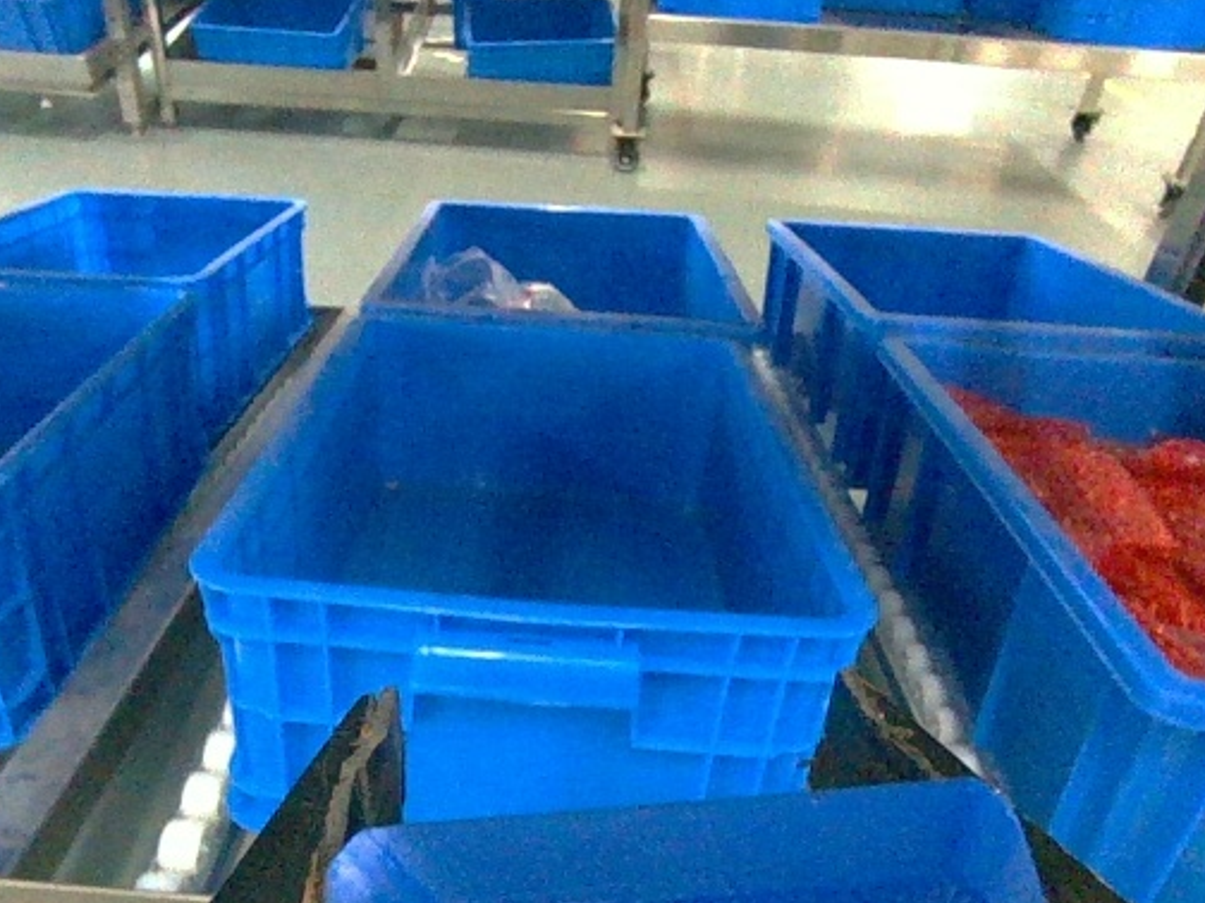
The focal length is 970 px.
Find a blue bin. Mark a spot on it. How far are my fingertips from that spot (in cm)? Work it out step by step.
Where the fingertips would meet: pixel (610, 726), depth ≈ 10.0 cm
Blue bin: pixel (639, 627), depth ≈ 42.3 cm
Ahead = object depth - fingertip depth = 42.3 - 10.0 = 32.3 cm
Right of the fingertips ≈ 4.0 cm
Down from the fingertips ≈ 2.9 cm
Straight-line distance = sqrt(ahead^2 + right^2 + down^2) = sqrt(32.3^2 + 4.0^2 + 2.9^2) = 32.7 cm
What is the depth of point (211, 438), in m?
0.923
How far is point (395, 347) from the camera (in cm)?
81.1
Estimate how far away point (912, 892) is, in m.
0.068
